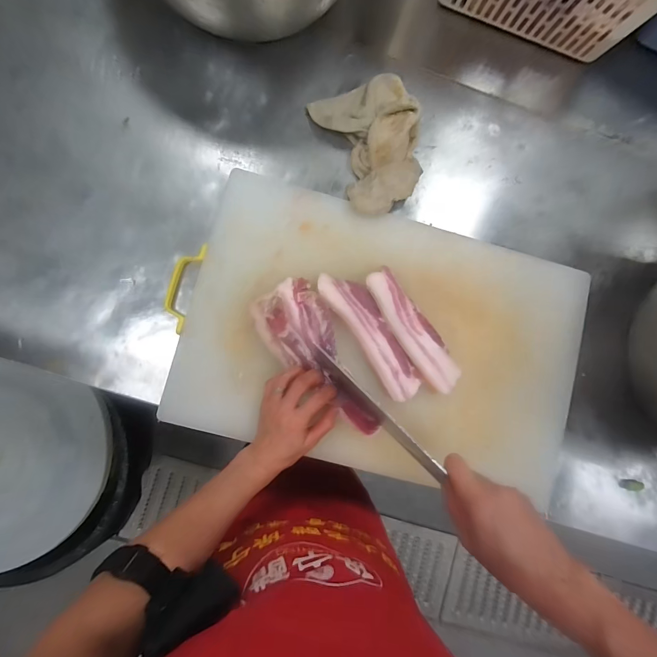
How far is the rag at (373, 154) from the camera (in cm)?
49.7
